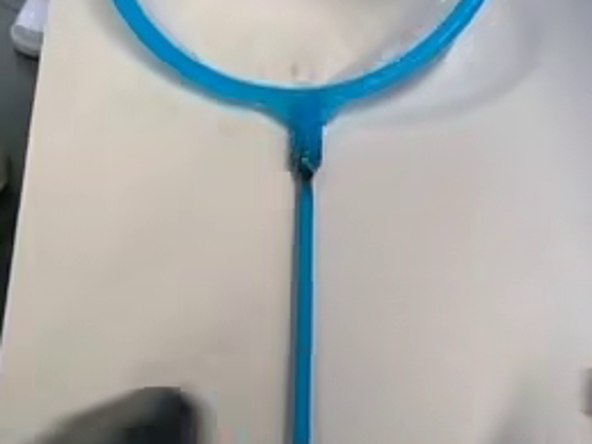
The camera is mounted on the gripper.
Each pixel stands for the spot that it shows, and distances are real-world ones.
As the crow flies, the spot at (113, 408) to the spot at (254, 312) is 60 millimeters.
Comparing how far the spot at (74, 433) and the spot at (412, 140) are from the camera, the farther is the spot at (412, 140).
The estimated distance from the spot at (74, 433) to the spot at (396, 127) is 111 millimeters.
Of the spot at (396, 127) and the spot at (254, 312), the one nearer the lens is the spot at (254, 312).
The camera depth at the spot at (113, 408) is 85 millimeters.
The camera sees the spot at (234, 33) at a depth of 184 millimeters.
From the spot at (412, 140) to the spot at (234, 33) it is 42 millimeters.
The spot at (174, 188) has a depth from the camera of 160 millimeters.
